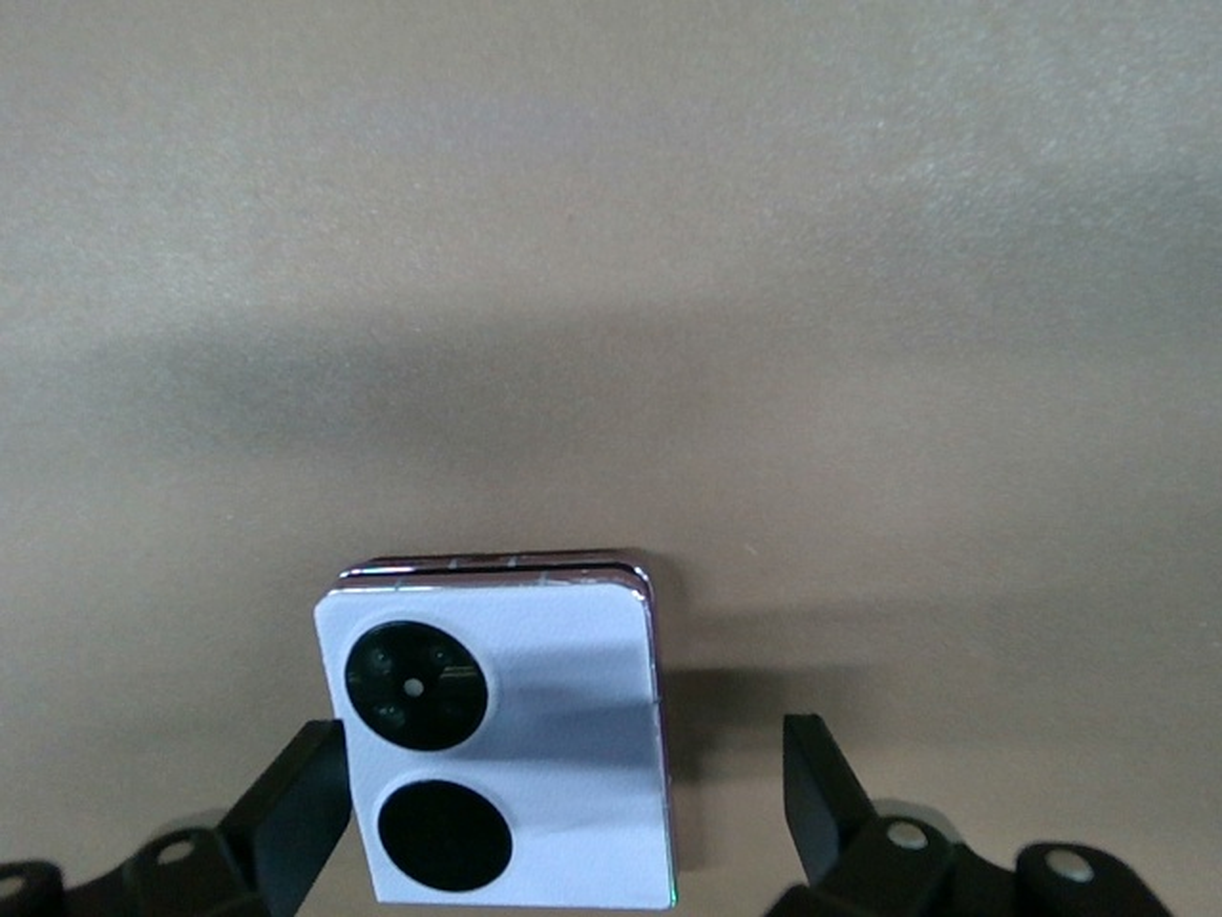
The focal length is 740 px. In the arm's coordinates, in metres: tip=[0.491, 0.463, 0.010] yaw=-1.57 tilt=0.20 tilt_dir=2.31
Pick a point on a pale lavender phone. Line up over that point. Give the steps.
Pale lavender phone: at (501, 734)
Spot straight below the gripper: (566, 730)
Gap right in the image ≈ -0.013 m
Gap up in the image ≈ 0.002 m
Image right, in the arm's axes = (cos(yaw), sin(yaw)) = (cos(-1.57), sin(-1.57)) = (0.001, -1.000)
Image up, in the arm's axes = (-sin(yaw), cos(yaw)) = (1.000, 0.001)
Move = gap right × image right + gap up × image up = -0.013 × (0.001, -1.000) + 0.002 × (1.000, 0.001) = (0.002, 0.013) m
New position = tip + move = (0.491, 0.463) + (0.002, 0.013) = (0.493, 0.476) m
Distance to move = √(0.002² + 0.013²) = 0.013 m
Lined up before the move (within 0.02 m)? 0.013 < 0.02, so yes
